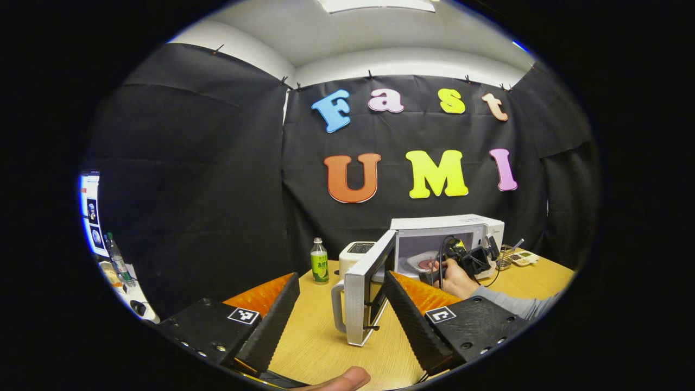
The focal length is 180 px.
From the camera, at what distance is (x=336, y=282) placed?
592 millimetres

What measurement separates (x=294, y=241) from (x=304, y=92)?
1.208m

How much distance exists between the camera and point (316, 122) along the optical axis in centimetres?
102.4

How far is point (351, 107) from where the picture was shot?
0.989 m

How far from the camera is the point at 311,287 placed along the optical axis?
55.2 cm

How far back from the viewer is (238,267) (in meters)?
0.671

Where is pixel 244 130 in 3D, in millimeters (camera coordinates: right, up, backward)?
(-540, 413, -752)

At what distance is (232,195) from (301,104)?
2.808 feet

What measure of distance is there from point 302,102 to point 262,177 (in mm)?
693

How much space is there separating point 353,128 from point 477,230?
89.2 centimetres

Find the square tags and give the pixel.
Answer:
(242,315)

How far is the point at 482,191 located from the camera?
2.571 feet

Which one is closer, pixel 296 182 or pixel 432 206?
pixel 432 206

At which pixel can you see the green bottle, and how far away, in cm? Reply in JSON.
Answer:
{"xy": [320, 262], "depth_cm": 56.9}

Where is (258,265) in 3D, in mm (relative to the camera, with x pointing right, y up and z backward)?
(-463, -409, -774)

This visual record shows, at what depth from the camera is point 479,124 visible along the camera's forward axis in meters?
0.787

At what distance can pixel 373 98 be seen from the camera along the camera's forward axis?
96.1cm

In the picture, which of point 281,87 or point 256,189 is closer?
point 256,189

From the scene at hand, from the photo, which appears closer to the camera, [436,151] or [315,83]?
[436,151]
